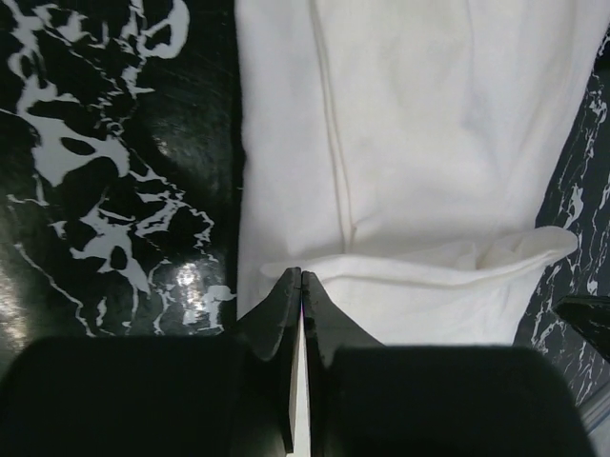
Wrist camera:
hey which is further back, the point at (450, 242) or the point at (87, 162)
point at (450, 242)
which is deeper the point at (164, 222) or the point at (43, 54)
point at (164, 222)
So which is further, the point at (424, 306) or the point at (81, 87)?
point at (424, 306)
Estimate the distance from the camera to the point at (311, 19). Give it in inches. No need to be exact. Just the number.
6
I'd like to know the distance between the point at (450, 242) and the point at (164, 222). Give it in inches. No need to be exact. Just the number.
6
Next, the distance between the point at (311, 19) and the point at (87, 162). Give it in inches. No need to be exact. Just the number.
4
